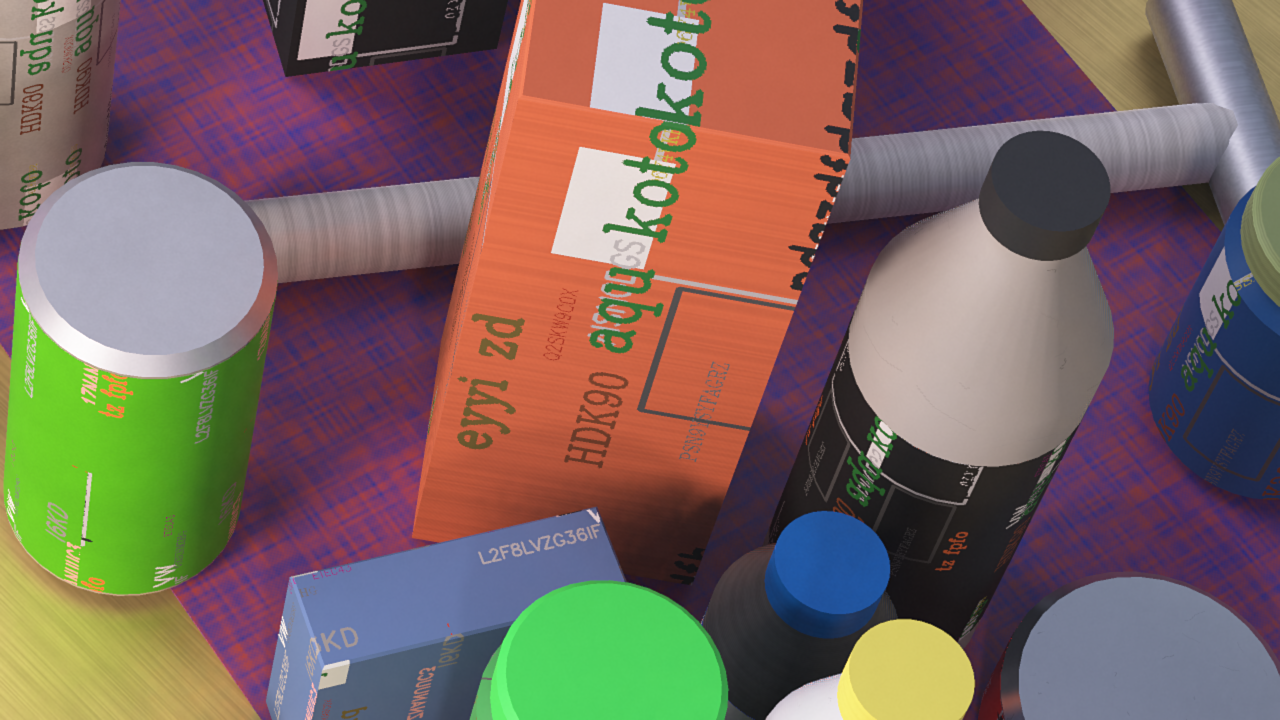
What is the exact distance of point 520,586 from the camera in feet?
3.34

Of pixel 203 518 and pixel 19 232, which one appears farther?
pixel 19 232

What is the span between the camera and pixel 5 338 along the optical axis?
111.5cm

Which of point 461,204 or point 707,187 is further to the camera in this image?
point 461,204

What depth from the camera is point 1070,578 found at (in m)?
1.13

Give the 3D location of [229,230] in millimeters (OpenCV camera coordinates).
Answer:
(-105, -33, 1001)

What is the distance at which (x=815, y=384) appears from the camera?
1.15 metres

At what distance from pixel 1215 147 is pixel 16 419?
1.276 feet

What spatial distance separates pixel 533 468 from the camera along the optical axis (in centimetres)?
106.5

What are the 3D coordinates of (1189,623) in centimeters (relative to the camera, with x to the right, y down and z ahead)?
(15.4, 7.4, 109.0)

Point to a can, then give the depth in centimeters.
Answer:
(135, 375), 97.8 centimeters

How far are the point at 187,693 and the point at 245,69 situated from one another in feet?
0.70

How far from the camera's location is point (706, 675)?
951 millimetres

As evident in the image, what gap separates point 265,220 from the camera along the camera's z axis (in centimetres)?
112.1

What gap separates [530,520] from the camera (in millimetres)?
1088

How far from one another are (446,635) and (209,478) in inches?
3.19

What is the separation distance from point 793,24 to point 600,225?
0.07 meters

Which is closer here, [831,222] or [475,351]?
[475,351]
